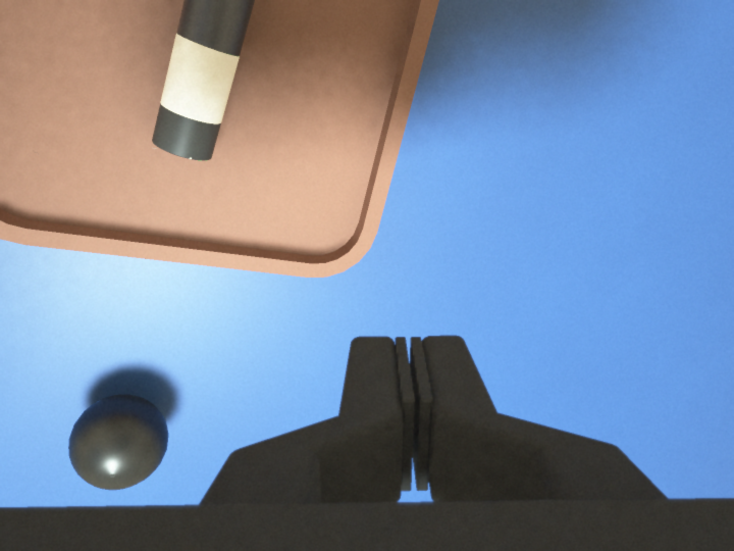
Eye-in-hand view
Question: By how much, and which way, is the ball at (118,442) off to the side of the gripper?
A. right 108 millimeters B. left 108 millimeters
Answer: B

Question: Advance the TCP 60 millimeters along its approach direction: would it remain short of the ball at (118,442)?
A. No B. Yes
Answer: B

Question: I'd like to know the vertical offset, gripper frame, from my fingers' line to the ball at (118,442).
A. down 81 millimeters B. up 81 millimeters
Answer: A

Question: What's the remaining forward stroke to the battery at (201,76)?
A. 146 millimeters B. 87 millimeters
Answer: B

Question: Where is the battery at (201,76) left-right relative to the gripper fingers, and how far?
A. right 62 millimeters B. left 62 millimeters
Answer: B

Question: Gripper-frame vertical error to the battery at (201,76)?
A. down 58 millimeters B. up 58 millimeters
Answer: B

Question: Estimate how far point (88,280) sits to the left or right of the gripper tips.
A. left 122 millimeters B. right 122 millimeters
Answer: A

